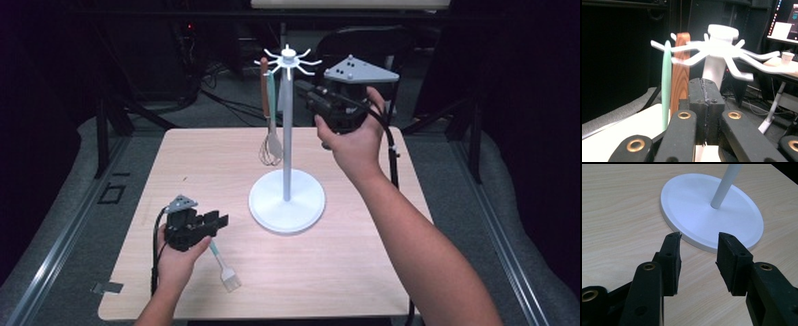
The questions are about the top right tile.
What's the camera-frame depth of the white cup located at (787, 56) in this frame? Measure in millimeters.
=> 1088 millimeters
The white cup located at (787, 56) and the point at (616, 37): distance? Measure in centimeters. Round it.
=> 131 centimeters
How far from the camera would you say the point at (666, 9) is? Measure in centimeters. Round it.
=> 138 centimeters
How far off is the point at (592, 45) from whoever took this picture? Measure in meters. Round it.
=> 1.11 meters
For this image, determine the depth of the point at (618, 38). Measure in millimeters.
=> 1237 millimeters
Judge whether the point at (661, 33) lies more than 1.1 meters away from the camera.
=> yes
